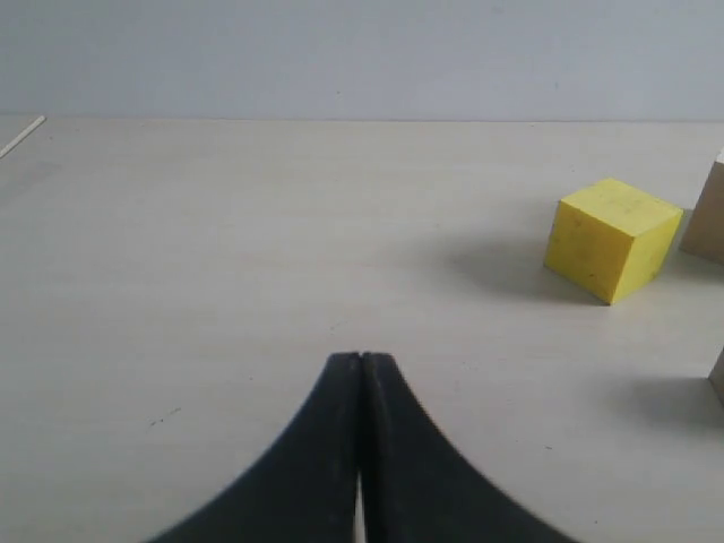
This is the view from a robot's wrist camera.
Question: how far left-right is the smallest bare wood cube @ (717, 373) relative to the hand
Answer: Roughly 8.4 inches to the right.

Question: How big is the sideways gap from the hand to the medium bare wood cube @ (703, 240), and which way?
Answer: Best guess: 10.5 inches to the right.

Question: How far must the arm move sideways so the gripper is aligned with the yellow cube @ (612, 236)?
Answer: Looks like 6.6 inches to the right.

Question: fingertips to the medium bare wood cube @ (703, 240), forward component along the tool axis only?
Answer: The medium bare wood cube @ (703, 240): 12.3 inches.

